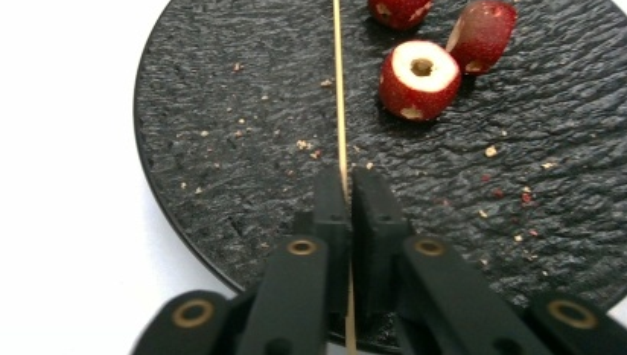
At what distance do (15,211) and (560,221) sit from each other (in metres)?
0.204

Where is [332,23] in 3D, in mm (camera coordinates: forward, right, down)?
(157, 9, -73)

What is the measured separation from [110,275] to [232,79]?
88mm

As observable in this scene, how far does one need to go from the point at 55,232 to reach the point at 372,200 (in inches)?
4.83

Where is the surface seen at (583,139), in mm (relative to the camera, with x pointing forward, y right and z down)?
(128, 105, -15)

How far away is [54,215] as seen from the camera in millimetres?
128

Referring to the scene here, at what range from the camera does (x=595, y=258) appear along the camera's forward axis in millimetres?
105

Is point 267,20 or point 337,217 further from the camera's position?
point 267,20

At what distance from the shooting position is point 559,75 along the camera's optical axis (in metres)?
0.141

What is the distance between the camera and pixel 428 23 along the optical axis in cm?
15.8

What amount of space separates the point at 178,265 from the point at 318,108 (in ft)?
0.268

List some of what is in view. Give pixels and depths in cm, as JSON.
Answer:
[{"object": "skewer", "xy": [338, 86], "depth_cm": 13.5}, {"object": "cored fruit", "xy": [420, 78], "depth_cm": 12.2}, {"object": "black slate plate", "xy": [218, 108], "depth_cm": 13.0}]

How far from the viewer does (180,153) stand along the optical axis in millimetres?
116

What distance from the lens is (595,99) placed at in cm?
13.4

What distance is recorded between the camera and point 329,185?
0.313 feet

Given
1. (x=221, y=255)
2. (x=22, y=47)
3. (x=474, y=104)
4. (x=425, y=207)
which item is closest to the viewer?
(x=221, y=255)

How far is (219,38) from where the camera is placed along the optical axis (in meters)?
0.143

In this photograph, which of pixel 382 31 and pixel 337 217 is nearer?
pixel 337 217
